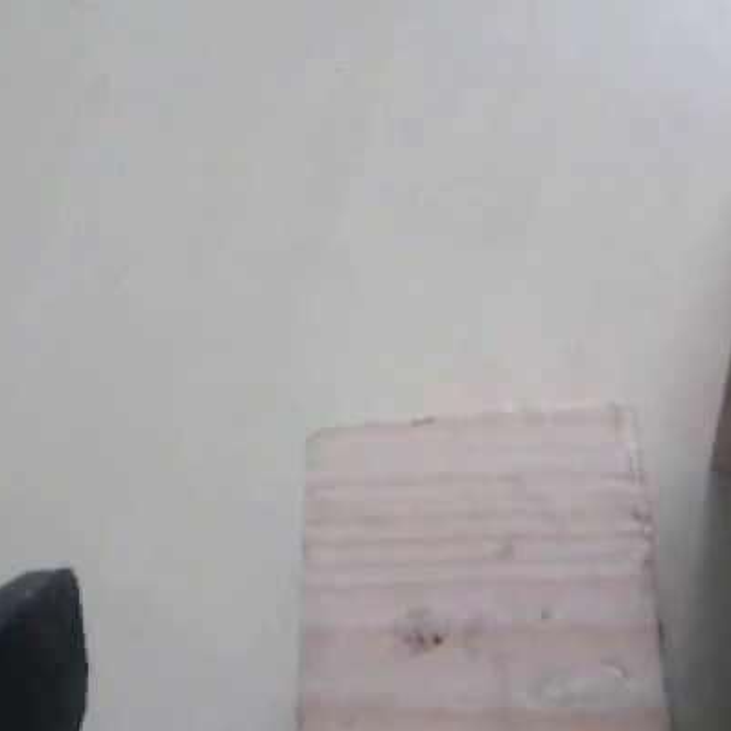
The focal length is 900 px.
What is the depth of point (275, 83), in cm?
23.2
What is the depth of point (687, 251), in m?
0.189
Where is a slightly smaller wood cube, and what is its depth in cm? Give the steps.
Position in the image: (479, 603)
Opposite edges: (302, 588), (650, 583)
Span in pixels = √((650 - 302)² + (588 - 583)²) = 348 px
Real span ≈ 4.8 cm
Depth = focal length × real span / span in pixels = 900 × 4.8 / 348 = 12.4 cm
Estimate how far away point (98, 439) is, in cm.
20.5
